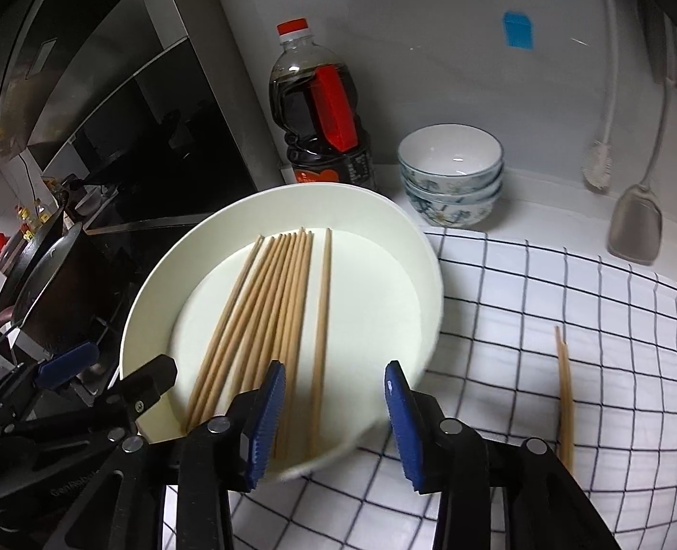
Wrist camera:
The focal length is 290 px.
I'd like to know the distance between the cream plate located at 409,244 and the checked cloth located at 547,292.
15.4cm

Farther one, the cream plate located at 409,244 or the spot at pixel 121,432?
The cream plate located at 409,244

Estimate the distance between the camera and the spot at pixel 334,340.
24.2cm

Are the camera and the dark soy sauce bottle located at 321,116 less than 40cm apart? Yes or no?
Yes

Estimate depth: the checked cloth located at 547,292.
24.0cm

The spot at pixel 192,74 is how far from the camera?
27.0cm

